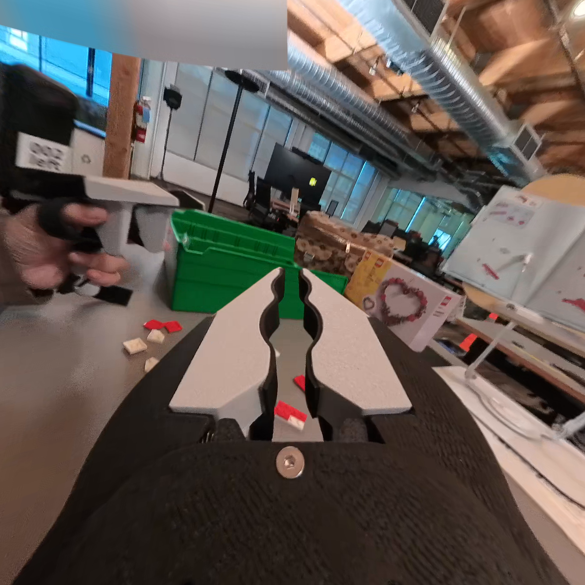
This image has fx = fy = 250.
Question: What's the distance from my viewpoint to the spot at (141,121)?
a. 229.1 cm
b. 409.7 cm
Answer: a

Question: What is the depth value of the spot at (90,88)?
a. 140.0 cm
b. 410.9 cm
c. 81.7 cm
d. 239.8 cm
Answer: b

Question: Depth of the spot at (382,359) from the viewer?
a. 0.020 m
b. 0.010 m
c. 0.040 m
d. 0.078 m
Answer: d

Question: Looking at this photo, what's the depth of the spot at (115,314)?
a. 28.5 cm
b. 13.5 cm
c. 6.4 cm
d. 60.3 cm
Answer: a

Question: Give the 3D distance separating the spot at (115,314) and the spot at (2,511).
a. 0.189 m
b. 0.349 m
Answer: a

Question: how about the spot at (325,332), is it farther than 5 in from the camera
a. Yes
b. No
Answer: b

